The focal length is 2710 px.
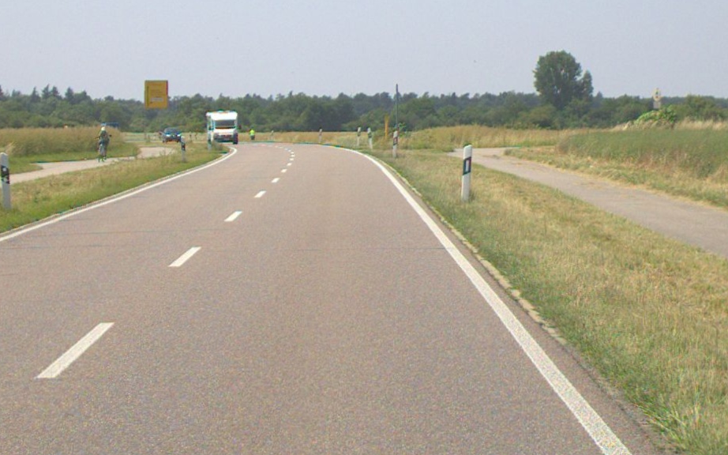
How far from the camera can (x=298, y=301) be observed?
2221cm

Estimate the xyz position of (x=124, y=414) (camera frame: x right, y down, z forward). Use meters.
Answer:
(-1.23, 0.95, 13.93)

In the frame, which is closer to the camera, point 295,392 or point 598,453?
point 598,453

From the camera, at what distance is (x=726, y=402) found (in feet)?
44.7

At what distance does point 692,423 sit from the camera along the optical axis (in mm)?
12965

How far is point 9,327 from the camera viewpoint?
1984 cm

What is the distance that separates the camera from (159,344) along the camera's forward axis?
59.1ft

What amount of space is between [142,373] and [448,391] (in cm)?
204

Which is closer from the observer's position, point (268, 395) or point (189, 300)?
point (268, 395)

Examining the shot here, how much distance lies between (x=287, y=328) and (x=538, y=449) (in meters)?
7.14

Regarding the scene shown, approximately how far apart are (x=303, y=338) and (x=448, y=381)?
3.24m

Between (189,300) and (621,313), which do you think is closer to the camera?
(621,313)

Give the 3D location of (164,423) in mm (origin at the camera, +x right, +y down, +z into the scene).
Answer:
(-987, 964, 13445)

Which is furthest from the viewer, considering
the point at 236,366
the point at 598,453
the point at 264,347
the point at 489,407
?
the point at 264,347

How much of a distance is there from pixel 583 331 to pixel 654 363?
317 cm

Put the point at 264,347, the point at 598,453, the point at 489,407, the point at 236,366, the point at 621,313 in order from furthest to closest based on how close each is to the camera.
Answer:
the point at 621,313 → the point at 264,347 → the point at 236,366 → the point at 489,407 → the point at 598,453

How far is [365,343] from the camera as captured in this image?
18.1 m

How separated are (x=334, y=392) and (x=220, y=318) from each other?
213 inches

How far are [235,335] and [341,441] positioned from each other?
20.3ft

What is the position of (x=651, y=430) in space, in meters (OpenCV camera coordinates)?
(1.39, 0.98, 13.12)

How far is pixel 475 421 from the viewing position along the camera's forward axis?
1355 centimetres

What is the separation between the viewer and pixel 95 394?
48.9 feet

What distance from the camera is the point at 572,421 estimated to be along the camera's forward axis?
13.5m
